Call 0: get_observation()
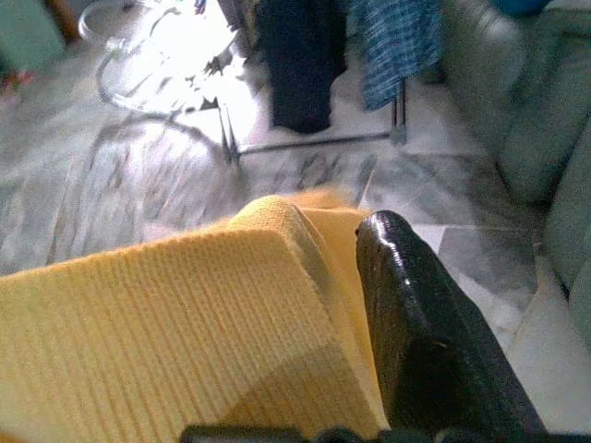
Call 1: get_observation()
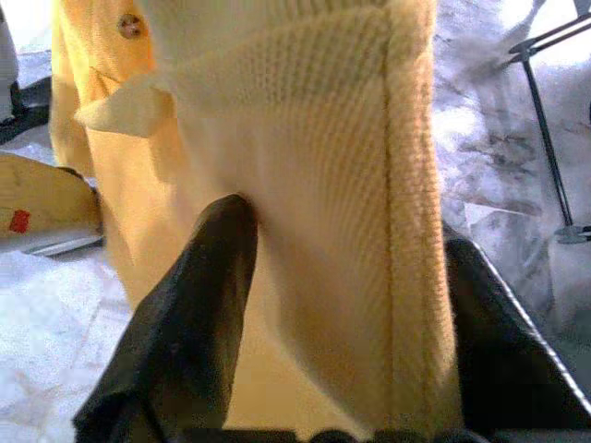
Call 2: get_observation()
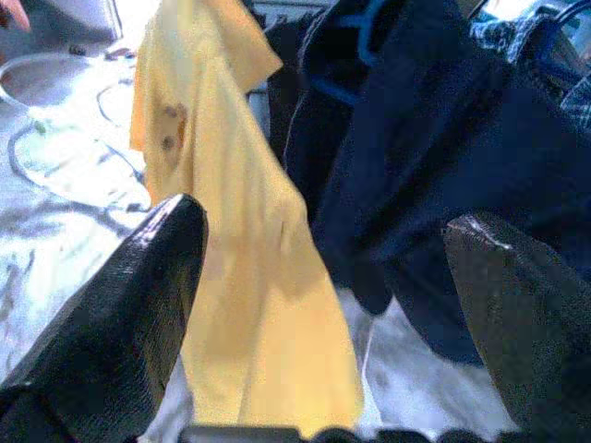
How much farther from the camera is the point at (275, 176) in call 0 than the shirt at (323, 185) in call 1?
1.146 m
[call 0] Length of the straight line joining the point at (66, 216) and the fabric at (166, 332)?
1.372 m
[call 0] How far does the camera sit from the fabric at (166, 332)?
0.066 m
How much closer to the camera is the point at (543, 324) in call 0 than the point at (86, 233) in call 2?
0.232 m
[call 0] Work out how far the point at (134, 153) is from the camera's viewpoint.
1.394 m
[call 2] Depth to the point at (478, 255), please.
0.086 m
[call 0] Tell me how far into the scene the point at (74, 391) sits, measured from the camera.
0.063 m
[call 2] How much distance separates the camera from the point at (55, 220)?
1.099 m
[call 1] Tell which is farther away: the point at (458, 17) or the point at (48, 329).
the point at (458, 17)
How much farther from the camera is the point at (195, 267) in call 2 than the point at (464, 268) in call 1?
0.020 m
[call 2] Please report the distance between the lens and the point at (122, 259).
0.069 m
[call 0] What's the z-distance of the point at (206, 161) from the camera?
1.301 m
